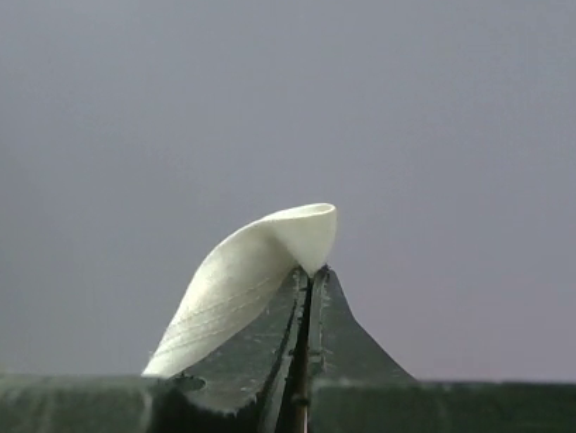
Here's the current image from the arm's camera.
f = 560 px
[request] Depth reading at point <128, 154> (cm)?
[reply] ~82.1 cm
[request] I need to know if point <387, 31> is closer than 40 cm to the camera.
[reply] No
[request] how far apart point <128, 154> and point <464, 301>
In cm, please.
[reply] ~51.3 cm
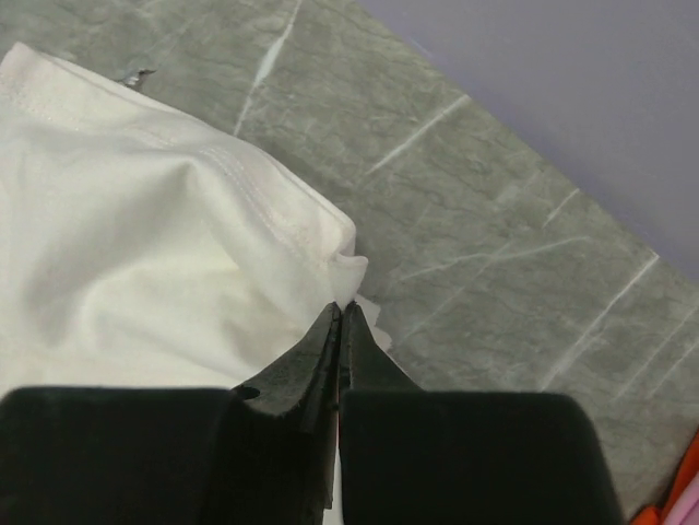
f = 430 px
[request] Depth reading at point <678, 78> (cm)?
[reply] ~24.3 cm
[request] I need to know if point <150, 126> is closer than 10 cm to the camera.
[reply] No
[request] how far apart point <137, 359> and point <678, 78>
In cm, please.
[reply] ~31.6 cm
